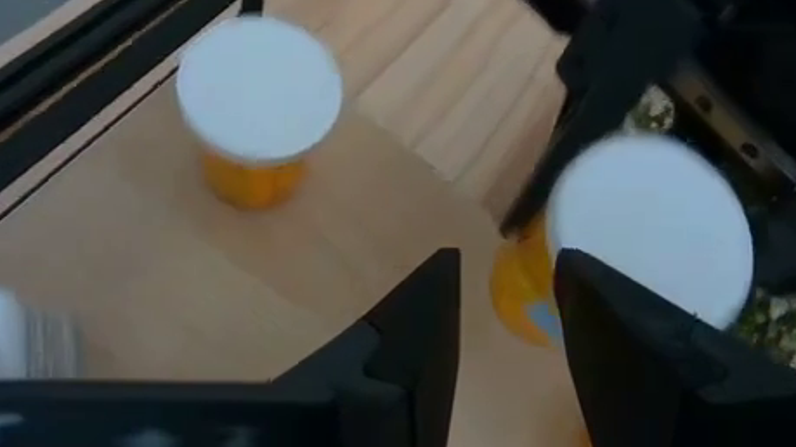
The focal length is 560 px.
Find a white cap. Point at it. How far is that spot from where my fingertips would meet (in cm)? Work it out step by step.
Where the fingertips would meet: pixel (520, 279), depth ≈ 11.0 cm
White cap: pixel (259, 78), depth ≈ 16.1 cm
Forward = object depth - fingertip depth = 16.1 - 11.0 = 5.1 cm
Right of the fingertips ≈ -7.0 cm
Down from the fingertips ≈ -4.9 cm
Straight-line distance = √(forward² + right² + down²) = √(5.1² + (-7.0)² + (-4.9)²) = 10.0 cm
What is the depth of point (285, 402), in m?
0.034
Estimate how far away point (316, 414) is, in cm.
3.4
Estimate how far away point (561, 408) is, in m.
0.239
